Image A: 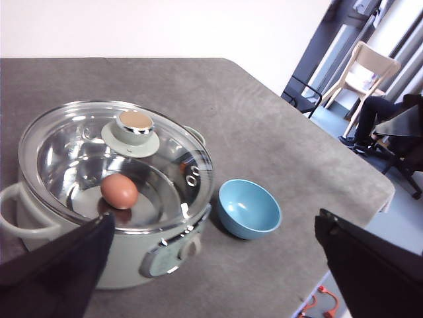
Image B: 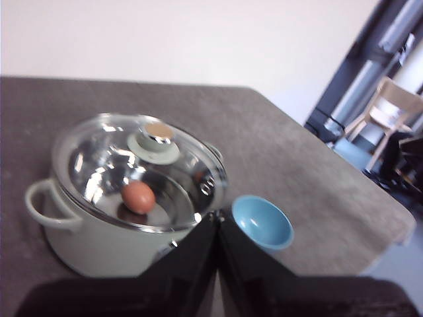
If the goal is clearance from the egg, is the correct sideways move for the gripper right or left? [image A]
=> Right
